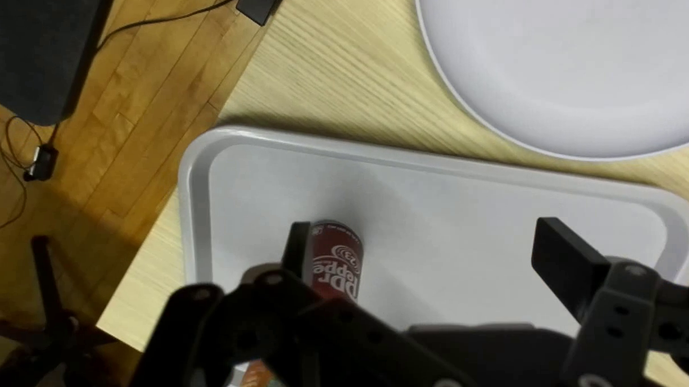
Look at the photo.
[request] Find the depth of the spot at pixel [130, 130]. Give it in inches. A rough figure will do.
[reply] 45 in.
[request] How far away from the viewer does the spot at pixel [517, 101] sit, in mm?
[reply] 294 mm.
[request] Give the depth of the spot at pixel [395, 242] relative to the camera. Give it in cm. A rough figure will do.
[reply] 36 cm.
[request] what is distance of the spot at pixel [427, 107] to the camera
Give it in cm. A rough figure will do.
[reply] 31 cm.
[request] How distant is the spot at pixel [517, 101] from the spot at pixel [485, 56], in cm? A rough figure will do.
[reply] 4 cm.
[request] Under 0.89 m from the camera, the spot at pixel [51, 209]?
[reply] No.
